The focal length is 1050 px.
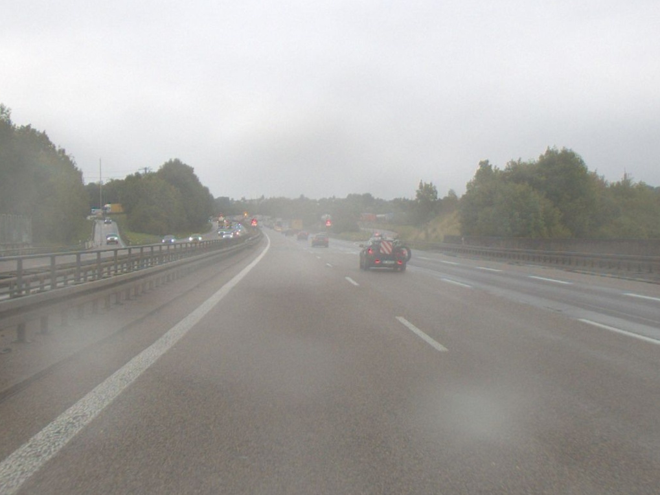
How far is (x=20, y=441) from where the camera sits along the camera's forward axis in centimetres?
782

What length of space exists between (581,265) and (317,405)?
153 feet

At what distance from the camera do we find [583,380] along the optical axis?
11961 mm

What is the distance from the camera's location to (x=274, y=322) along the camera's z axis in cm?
1947

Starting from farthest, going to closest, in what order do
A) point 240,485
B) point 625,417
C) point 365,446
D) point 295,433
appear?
point 625,417 > point 295,433 > point 365,446 > point 240,485

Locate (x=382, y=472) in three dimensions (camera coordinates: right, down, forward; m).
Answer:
(0.36, 1.45, 7.10)

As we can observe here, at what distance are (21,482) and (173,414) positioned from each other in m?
2.75

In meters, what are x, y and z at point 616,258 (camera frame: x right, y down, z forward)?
(12.58, 0.44, 46.06)

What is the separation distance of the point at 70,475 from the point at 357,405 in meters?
3.60

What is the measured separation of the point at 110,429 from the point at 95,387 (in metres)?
2.48

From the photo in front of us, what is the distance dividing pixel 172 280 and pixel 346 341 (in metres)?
15.9

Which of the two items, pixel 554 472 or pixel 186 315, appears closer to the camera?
pixel 554 472

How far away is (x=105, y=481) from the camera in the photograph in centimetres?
668

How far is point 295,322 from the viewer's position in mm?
19493

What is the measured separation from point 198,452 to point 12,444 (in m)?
1.43

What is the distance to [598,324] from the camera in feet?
65.0

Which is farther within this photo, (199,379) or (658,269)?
(658,269)

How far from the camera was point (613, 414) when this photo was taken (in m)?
9.68

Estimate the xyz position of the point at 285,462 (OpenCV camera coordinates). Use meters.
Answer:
(-0.31, 1.44, 7.36)

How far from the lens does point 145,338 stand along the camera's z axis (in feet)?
53.5

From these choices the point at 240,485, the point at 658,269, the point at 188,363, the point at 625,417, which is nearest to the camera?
the point at 240,485

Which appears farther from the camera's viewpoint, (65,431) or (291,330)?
(291,330)

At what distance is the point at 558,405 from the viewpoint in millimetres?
9998
